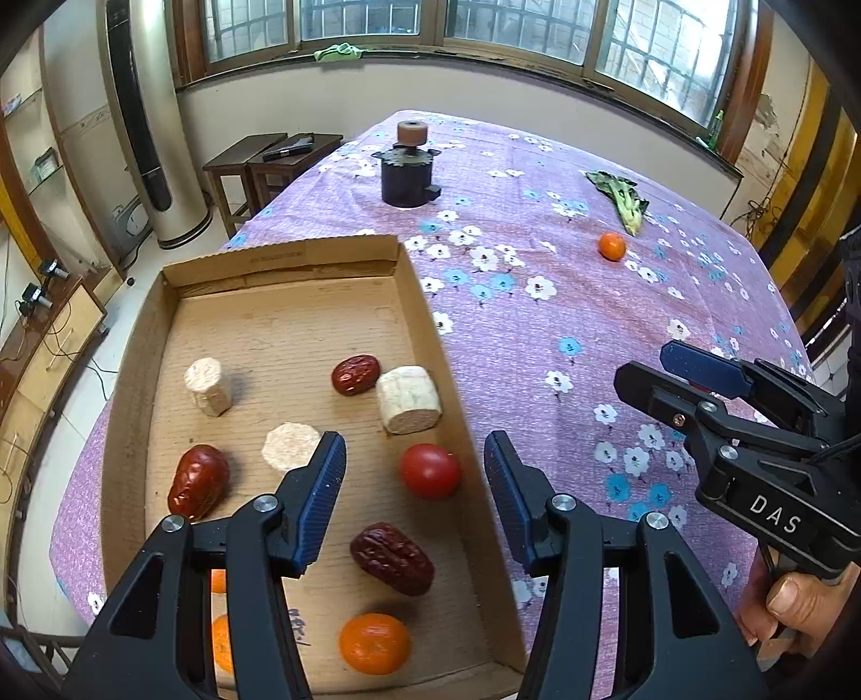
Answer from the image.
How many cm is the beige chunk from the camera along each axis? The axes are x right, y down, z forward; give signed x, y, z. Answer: (-6.4, 4.8, 15.6)
